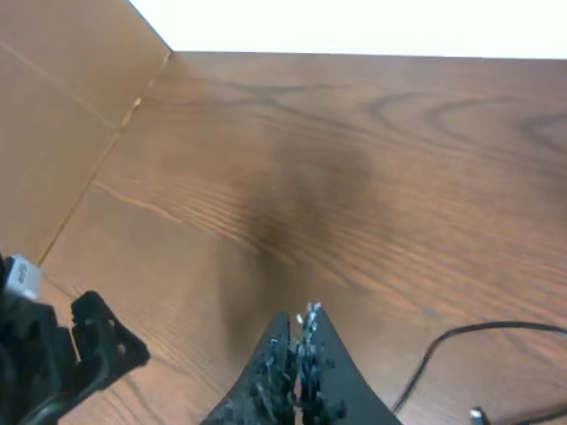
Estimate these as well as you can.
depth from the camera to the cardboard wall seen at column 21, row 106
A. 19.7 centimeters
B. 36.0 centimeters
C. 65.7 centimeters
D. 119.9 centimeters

C.

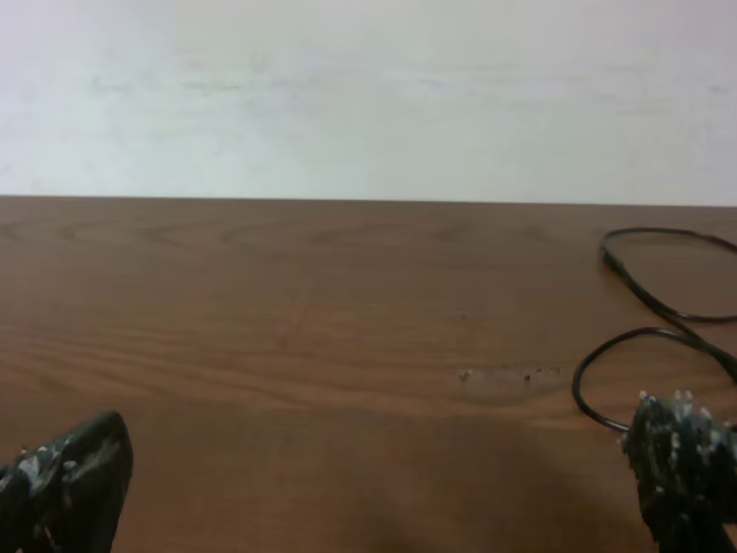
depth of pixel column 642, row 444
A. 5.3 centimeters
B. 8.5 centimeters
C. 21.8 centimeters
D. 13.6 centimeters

B.

